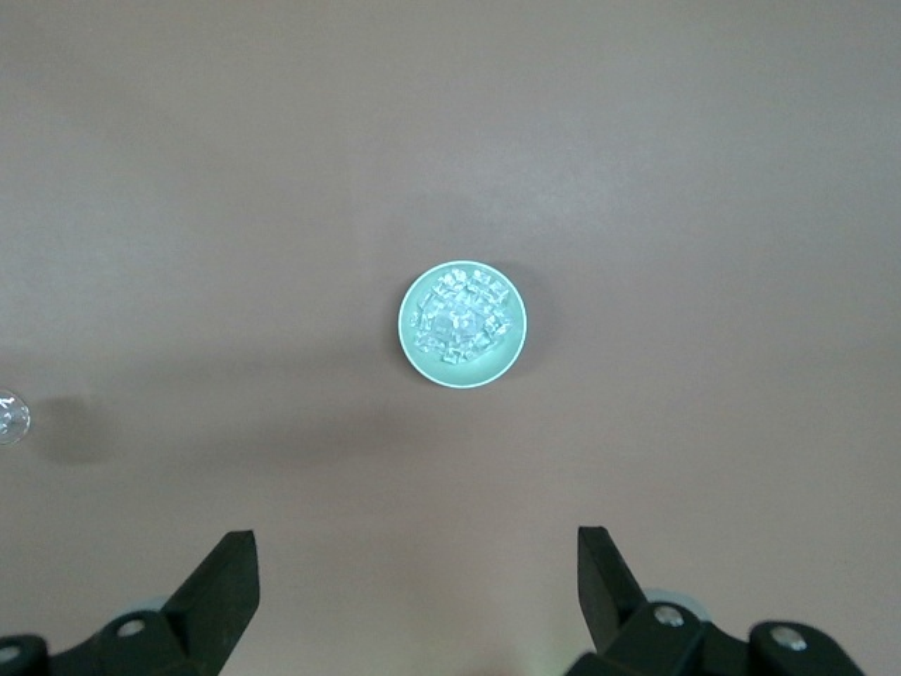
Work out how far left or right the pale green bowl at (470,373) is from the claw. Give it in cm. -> 3.4 centimetres to the right
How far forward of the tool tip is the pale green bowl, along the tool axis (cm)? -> approximately 43.4 centimetres
